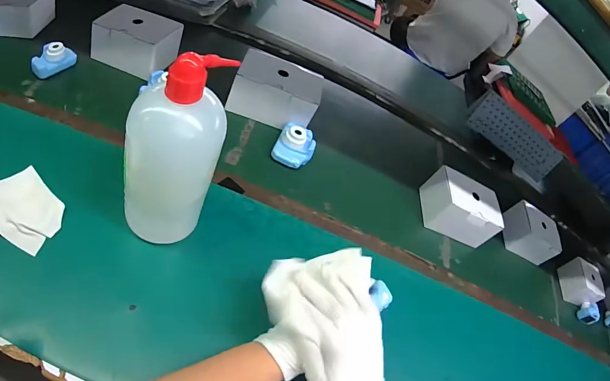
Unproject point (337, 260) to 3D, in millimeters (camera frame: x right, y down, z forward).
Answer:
(33, 71, 363)

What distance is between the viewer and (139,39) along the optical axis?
0.512m

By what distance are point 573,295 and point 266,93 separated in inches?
36.70

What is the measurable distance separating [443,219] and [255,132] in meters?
0.359

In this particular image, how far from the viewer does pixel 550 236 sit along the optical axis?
0.715m

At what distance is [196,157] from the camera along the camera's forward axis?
330 millimetres

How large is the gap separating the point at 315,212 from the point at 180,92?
0.312 m

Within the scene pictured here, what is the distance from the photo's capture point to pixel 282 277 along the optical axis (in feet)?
1.170

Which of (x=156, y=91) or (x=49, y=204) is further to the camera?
(x=49, y=204)

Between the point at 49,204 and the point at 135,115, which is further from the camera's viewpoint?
the point at 49,204

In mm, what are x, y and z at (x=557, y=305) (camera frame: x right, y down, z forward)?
(649, 260, 723)

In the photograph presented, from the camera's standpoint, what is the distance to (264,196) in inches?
20.29

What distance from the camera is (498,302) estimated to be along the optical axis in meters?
0.596

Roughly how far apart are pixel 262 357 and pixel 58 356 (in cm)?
22.2

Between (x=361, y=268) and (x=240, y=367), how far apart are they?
0.157 m

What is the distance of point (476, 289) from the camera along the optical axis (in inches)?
23.14

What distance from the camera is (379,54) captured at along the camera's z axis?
1.051 m

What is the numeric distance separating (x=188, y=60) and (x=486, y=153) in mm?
850

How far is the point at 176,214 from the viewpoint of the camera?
373 millimetres

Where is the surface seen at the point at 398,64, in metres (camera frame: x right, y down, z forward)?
(0.283, -0.391, 1.036)

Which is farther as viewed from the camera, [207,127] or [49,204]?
[49,204]
